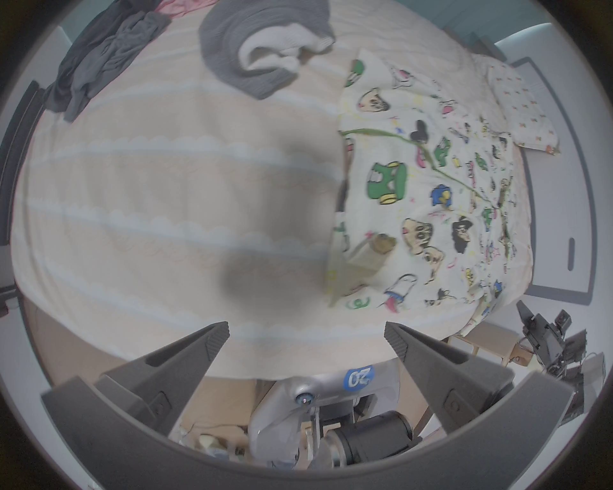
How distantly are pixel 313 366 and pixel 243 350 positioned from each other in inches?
3.04

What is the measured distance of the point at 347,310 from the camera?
15.5cm

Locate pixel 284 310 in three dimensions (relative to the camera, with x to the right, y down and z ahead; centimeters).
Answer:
(-1.9, 5.8, 14.0)

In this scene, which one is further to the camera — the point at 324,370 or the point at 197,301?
the point at 324,370

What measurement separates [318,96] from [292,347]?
264mm

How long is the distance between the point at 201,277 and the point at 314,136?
0.167 meters

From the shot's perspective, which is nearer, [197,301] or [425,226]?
[197,301]

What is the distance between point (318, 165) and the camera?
14.6 centimetres

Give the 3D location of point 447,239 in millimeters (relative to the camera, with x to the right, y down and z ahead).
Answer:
(195, -8, 185)

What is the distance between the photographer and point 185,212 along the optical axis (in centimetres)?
11.9

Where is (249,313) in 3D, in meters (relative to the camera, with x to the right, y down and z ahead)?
(-0.049, 0.059, 0.133)

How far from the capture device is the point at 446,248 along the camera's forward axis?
18.2 cm

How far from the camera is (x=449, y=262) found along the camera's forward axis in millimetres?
184

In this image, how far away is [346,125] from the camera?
145mm

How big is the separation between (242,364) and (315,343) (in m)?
0.076

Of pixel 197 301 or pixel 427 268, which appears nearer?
pixel 197 301

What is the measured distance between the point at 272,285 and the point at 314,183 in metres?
0.099

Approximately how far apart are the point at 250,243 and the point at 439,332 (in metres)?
0.310

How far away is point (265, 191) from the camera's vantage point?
0.136 m

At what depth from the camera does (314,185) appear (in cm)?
14.6

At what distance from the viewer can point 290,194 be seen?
14.1 cm
